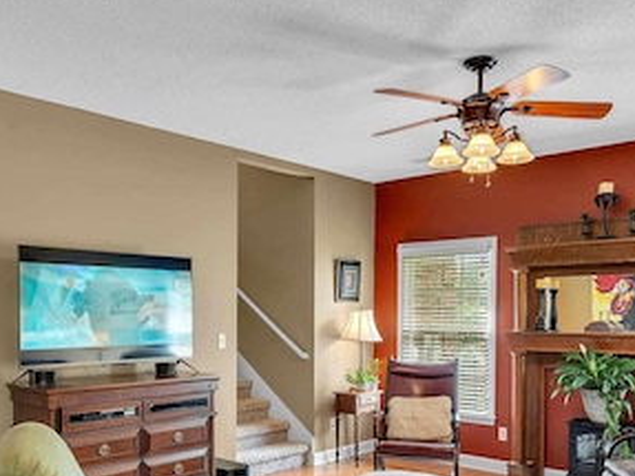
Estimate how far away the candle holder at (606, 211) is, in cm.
491.4
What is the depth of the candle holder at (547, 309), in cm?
525.8
